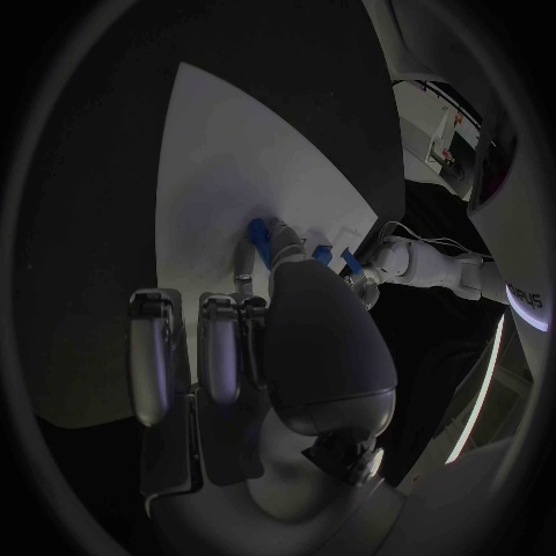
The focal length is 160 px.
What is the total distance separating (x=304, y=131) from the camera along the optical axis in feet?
0.321

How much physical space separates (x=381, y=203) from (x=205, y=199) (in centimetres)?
36.6

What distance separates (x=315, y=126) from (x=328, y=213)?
3.85 inches

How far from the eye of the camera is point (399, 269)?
1.103ft

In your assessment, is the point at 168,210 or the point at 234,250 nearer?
the point at 168,210

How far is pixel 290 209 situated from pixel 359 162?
0.114 meters

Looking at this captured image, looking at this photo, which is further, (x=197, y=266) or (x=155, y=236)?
(x=197, y=266)

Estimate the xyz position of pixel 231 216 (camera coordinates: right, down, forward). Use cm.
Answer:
(-3.2, -3.7, 11.1)

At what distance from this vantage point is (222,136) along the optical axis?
0.073 metres

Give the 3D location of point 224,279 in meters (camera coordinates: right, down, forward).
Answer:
(-0.049, 0.002, 0.150)

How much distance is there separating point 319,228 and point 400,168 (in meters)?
0.283

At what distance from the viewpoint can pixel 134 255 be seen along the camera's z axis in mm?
82

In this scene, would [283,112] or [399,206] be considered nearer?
[283,112]

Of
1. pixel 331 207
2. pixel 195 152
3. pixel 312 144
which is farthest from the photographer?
pixel 331 207

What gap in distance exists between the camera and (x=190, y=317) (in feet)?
0.505

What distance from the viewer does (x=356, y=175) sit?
0.172m

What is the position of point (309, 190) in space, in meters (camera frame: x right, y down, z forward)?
(0.034, -0.067, 0.140)

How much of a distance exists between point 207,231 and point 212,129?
2.24 inches

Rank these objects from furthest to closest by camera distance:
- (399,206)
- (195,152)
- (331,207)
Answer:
(399,206), (331,207), (195,152)

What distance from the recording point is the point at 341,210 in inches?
7.88

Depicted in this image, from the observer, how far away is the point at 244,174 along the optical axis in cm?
9.6

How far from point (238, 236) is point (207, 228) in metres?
0.028

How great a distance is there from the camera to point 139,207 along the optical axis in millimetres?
67
